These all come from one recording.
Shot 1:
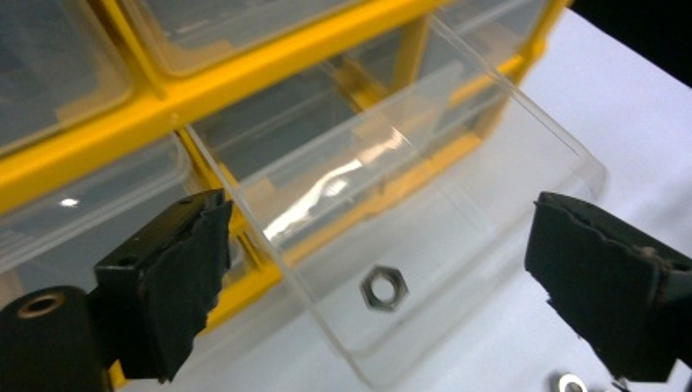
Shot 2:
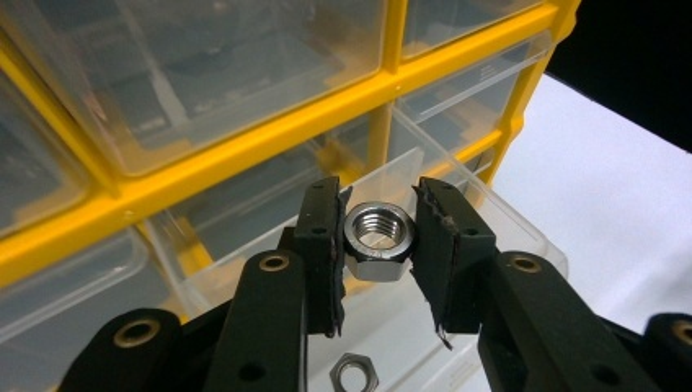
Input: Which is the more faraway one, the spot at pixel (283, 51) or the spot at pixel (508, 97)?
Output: spot at pixel (508, 97)
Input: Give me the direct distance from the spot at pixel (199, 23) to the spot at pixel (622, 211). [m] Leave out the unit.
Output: 0.433
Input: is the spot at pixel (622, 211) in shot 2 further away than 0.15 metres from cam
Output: yes
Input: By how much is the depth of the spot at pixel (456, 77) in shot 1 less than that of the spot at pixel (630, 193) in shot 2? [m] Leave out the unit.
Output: 0.220
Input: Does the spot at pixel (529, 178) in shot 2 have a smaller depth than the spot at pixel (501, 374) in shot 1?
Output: no
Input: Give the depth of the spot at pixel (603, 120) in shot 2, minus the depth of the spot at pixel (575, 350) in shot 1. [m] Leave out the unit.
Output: 0.168
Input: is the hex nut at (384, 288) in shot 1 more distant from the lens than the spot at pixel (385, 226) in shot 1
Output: no
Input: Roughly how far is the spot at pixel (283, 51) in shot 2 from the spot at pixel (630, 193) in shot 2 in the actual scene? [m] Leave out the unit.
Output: 0.425
